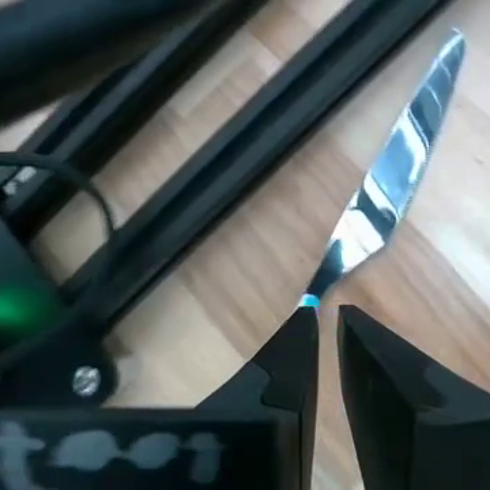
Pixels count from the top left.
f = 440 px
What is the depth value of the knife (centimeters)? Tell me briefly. It's roughly 16.3 centimetres from the lens.
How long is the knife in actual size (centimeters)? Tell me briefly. Probably 9.7 centimetres.
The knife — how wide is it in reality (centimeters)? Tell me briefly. It measures about 1.8 centimetres.
